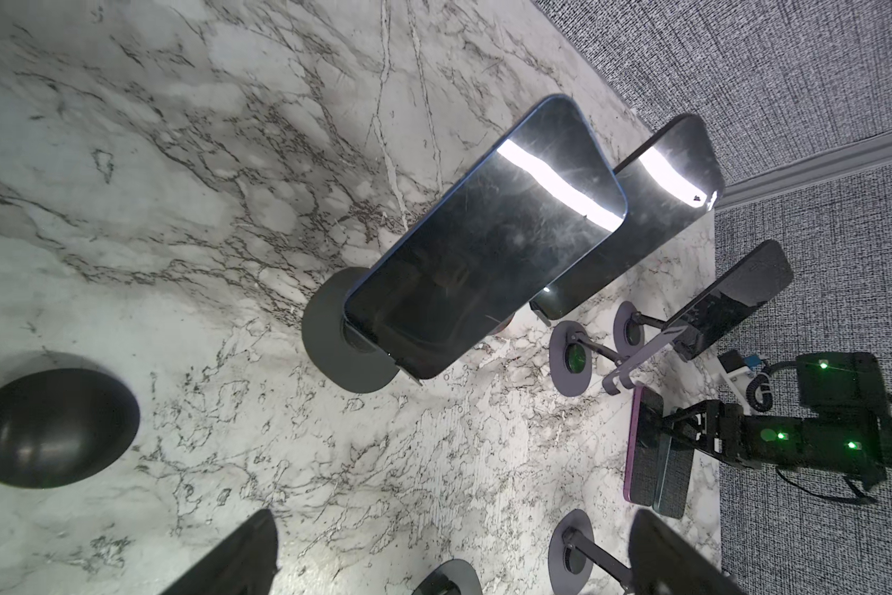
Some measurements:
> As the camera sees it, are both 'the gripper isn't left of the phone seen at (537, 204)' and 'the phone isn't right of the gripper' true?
No.
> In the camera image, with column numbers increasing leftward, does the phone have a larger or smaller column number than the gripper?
Smaller.
